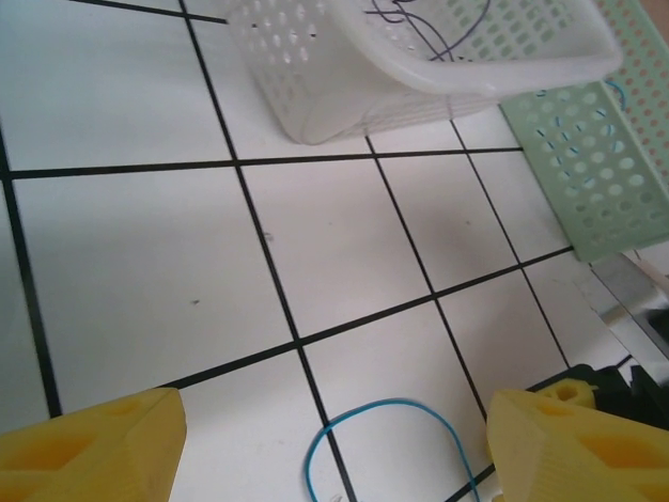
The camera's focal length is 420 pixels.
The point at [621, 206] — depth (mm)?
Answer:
About 327 mm.
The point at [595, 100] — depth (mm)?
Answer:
About 327 mm.
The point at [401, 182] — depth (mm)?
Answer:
About 286 mm.
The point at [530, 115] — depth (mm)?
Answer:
About 373 mm.
